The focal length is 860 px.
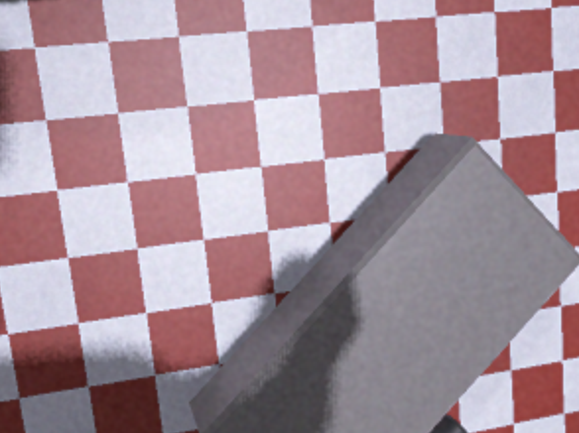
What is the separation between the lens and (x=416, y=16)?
23.5cm

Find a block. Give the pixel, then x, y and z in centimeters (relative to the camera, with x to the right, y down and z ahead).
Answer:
(385,333), at (2.4, 3.0, 21.5)

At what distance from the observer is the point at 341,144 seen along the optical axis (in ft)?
0.77

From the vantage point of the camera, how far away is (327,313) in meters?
0.21

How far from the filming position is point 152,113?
223mm
